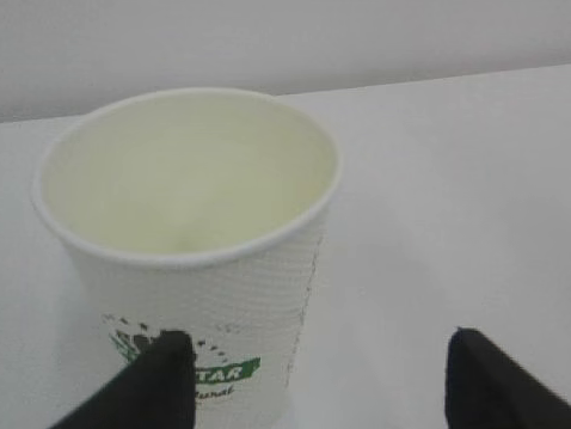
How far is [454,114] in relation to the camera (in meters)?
0.441

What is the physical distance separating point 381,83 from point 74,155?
36.8 cm

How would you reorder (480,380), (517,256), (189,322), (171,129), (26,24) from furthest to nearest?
(26,24), (517,256), (171,129), (189,322), (480,380)

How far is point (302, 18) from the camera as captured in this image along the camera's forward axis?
0.454 meters

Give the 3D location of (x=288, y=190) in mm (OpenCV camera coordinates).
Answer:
(1, -9, 218)

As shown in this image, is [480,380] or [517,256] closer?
[480,380]

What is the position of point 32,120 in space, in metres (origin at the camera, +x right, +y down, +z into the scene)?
(-0.189, -0.071, 0.452)

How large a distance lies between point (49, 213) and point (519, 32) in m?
0.473

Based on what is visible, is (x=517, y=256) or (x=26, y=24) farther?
(x=26, y=24)

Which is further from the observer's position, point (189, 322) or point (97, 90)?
point (97, 90)

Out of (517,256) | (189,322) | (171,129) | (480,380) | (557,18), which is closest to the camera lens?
(480,380)

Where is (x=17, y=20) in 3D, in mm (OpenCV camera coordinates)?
(-178, -129, 403)

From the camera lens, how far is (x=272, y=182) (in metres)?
0.225

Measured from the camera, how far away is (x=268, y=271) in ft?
0.549

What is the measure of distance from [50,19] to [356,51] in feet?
0.755

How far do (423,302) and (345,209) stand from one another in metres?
0.082

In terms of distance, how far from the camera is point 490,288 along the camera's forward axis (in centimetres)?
29.8

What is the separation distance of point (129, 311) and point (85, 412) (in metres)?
0.085

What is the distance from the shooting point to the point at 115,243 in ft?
0.697

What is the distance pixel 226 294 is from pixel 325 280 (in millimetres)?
144

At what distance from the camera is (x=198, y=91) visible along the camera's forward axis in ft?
0.702

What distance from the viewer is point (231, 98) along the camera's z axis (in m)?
0.215

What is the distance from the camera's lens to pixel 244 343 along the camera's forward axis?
188mm
